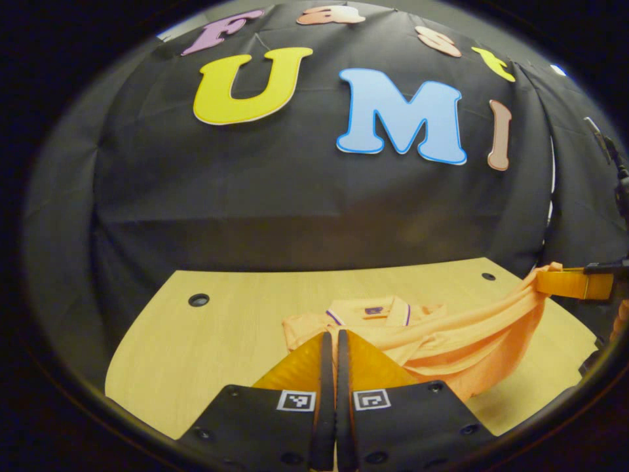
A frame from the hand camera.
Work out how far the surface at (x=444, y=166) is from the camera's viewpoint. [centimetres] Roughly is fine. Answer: The surface at (x=444, y=166) sits about 46 centimetres away.
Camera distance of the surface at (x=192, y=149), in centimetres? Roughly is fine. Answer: That's 46 centimetres.
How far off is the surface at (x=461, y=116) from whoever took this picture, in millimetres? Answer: The camera is 393 millimetres from the surface at (x=461, y=116).
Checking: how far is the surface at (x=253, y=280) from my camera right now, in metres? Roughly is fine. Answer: 0.54 metres, roughly.
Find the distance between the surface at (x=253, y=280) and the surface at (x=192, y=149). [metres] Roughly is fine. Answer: Roughly 0.45 metres in a straight line.
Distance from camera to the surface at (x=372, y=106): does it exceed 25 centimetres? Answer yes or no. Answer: yes
